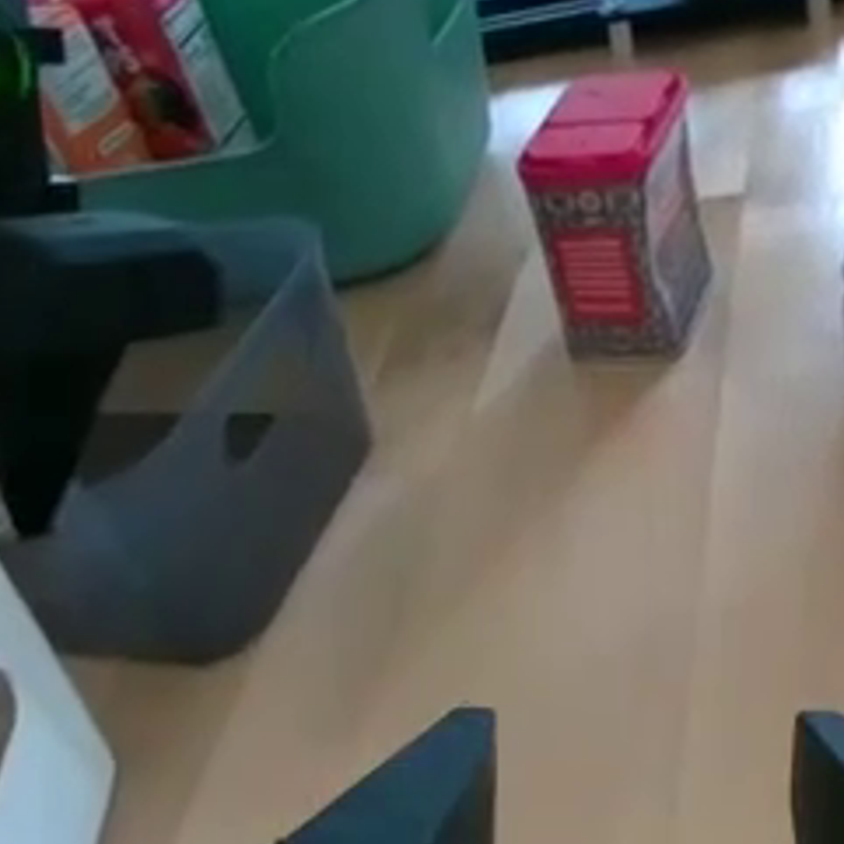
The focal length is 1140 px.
<question>What would a ruler say the box at 607,176 is, lengthwise? Answer in mm. Return JSON.</question>
<answer>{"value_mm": 99}</answer>
<question>i need the depth for the box at 607,176
Answer in mm. Return JSON.</question>
<answer>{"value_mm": 370}</answer>
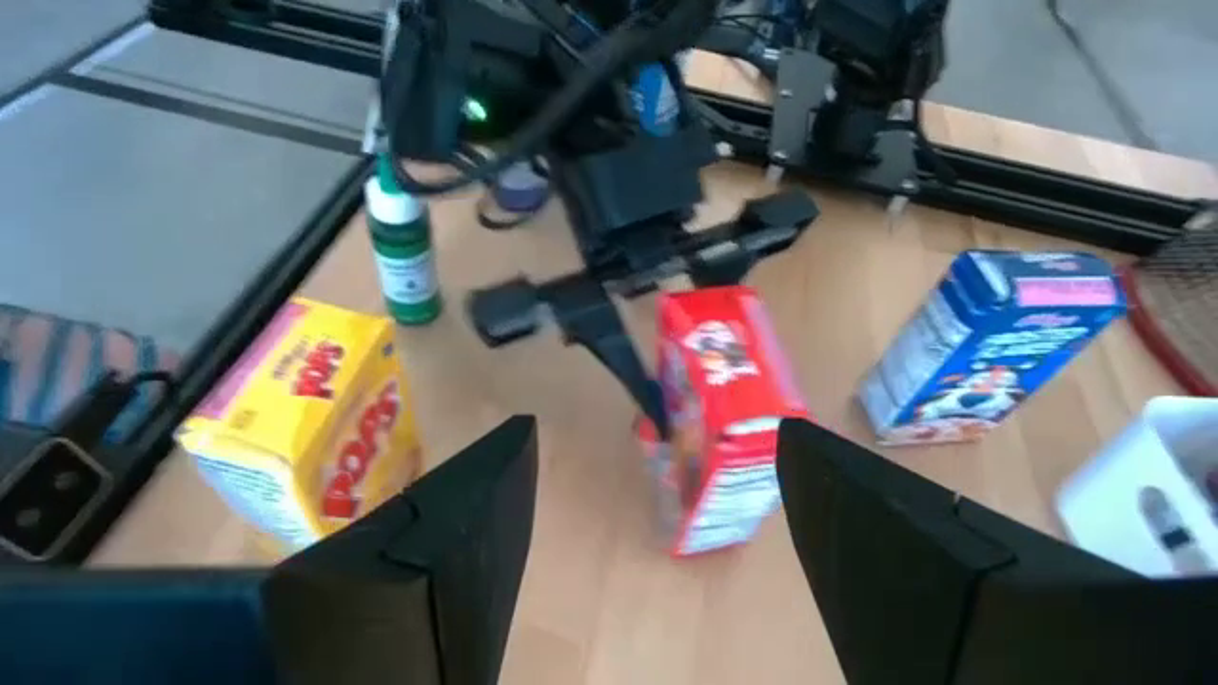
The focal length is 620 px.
<question>i need the depth for the green-capped bottle
Answer in mm. Return JSON.</question>
<answer>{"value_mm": 328}</answer>
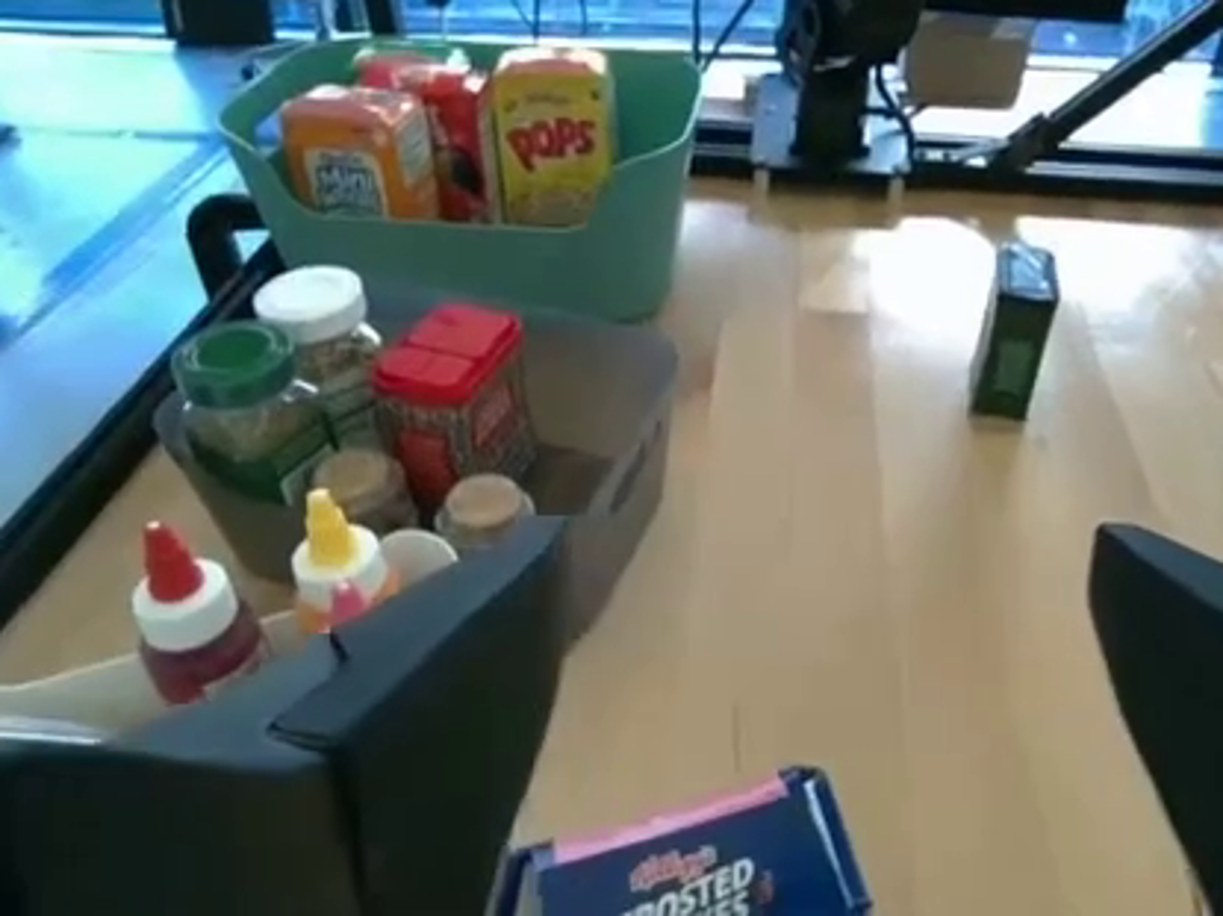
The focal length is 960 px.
<question>i need the depth for the green plastic tub
Answer in mm. Return JSON.</question>
<answer>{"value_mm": 561}</answer>
